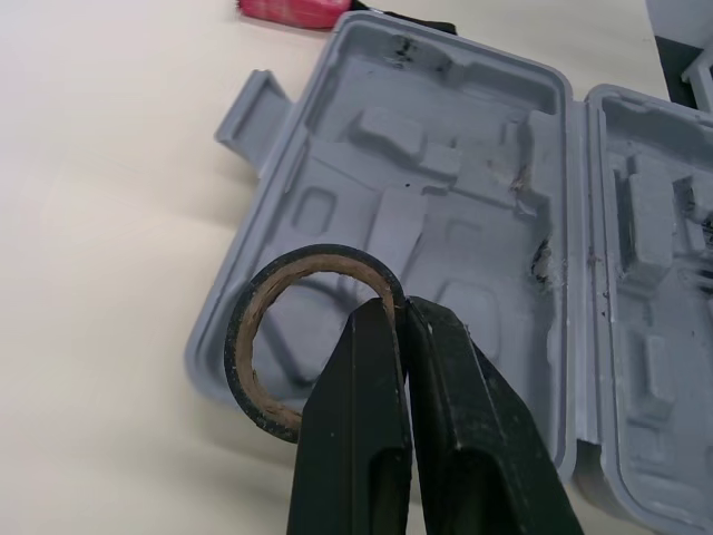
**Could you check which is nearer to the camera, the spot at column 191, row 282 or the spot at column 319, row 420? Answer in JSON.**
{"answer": "spot at column 319, row 420"}

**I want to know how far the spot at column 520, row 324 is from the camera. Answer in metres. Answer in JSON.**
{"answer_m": 0.161}

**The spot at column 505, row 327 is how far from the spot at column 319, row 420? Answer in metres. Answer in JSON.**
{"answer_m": 0.113}

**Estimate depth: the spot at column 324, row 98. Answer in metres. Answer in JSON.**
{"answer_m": 0.198}

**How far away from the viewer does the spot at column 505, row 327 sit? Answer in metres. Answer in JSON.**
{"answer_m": 0.160}

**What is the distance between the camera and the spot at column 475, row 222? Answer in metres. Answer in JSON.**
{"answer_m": 0.180}

